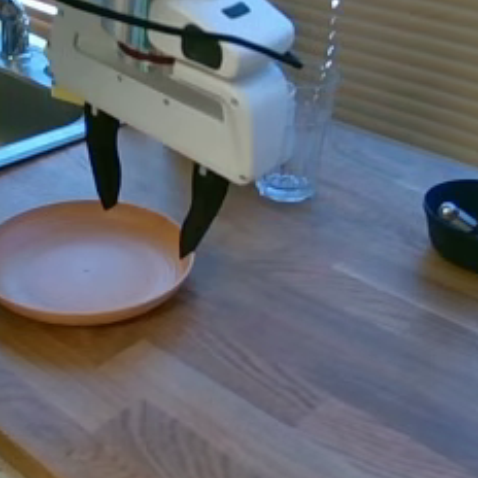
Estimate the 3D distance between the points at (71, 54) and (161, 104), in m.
0.091
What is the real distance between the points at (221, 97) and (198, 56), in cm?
3.6
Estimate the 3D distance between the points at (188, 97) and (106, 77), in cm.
7.6
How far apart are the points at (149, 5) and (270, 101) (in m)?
0.096
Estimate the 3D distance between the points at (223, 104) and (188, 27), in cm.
5.7
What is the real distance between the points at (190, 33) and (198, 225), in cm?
15.6
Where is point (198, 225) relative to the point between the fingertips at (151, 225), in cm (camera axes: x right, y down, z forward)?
3.5, 0.2, -5.5
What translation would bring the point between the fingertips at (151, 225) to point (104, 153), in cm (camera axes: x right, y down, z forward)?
-3.7, -5.6, -1.7
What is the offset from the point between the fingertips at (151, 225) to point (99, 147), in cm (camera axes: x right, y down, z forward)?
-4.1, -6.1, -1.7
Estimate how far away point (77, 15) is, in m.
0.578
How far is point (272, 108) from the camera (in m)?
0.511
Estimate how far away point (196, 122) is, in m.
0.543
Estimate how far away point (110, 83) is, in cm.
58.6
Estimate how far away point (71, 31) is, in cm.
59.1
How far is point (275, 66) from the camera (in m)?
0.515
